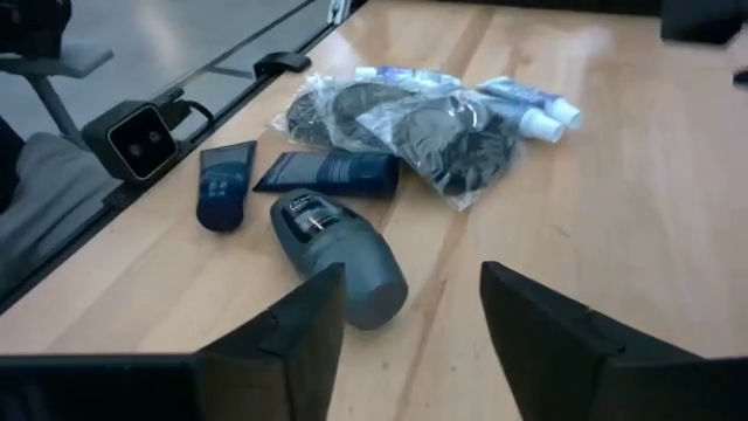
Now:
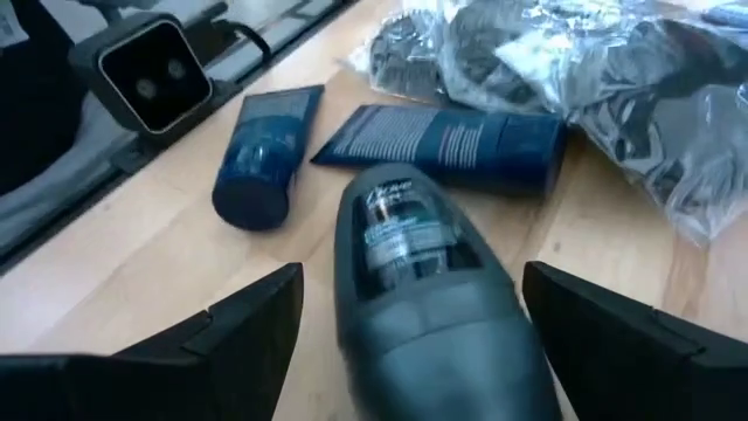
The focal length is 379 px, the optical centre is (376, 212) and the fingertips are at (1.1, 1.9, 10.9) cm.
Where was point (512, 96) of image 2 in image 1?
[368, 142]
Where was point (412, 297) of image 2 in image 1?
[326, 233]
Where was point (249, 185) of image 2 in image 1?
[220, 203]
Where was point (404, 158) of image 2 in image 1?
[310, 182]
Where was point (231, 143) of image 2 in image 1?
[201, 180]
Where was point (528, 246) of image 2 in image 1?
[381, 223]
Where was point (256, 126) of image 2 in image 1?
[216, 169]
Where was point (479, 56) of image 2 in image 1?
[349, 121]
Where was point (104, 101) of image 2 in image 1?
[103, 160]
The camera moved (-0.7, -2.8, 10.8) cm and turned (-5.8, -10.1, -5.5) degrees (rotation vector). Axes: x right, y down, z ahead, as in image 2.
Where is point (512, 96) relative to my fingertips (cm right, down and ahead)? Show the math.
Same point in image 1: (368, 142)
Lens distortion: small
Corrected for the turn = (368, 142) rotated by (5.8, 10.1, 5.5) degrees = (445, 103)
Parallax in x = 445 − 512 = -67 px
Pixels from centre = 445 − 376 = 69 px
Depth = (focal length × move right − pixels from centre × move ahead) / parallax = (379 × (-0.7) − 69 × 10.8) / (-67) = (-265.3 − 745.2) / (-67) = -1010.5 / (-67) = 15.1 cm
Right of the camera = (x − centre x) × depth / focal length = (512 − 376) × 15.1 / 379 = 5.4 cm
Down from the camera = (y − centre y) × depth / focal length = (96 − 212) × 15.1 / 379 = -4.6 cm
From the fingertips = (right, down, depth) − fingertips = (5.4, -4.6, 15.1) − (1.1, 1.9, 10.9) = (4.3, -6.5, 4.2) cm
Would the fingertips close on that exact spot? no
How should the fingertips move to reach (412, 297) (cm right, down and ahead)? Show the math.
Same point in image 1: (326, 233)
Lens distortion: small
Corrected for the turn = (326, 233) rotated by (5.8, 10.1, 5.5) degrees = (393, 193)
Parallax in y = 193 − 297 = -104 px
Pixels from centre = 193 − 212 = -19 px
Depth = (focal length × move down − pixels from centre × move ahead) / parallax = (379 × (-2.8) − (-19) × 10.8) / (-104) = (-1061.2 − (-205.2)) / (-104) = -856 / (-104) = 8.2 cm
Right of the camera = (x − centre x) × depth / focal length = (412 − 376) × 8.2 / 379 = 0.8 cm
Down from the camera = (y − centre y) × depth / focal length = (297 − 212) × 8.2 / 379 = 1.8 cm
From the fingertips = (right, down, depth) − fingertips = (0.8, 1.8, 8.2) − (1.1, 1.9, 10.9) = (-0.3, -0.1, -2.7) cm
Would the fingertips close on that exact spot? maybe
